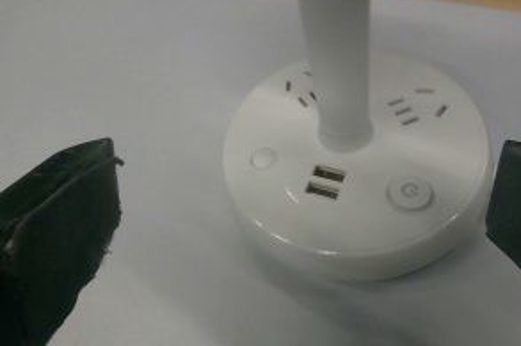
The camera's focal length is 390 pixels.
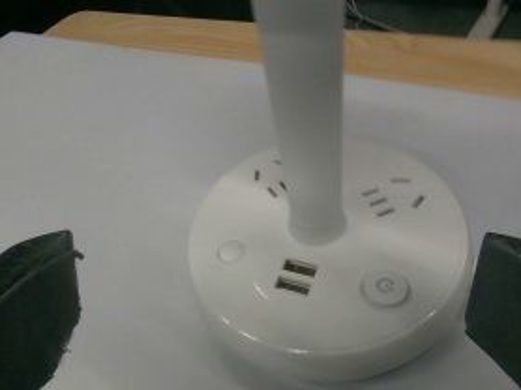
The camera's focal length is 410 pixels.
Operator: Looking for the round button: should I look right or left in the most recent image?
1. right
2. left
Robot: 1.
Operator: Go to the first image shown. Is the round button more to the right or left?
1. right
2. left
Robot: 1.
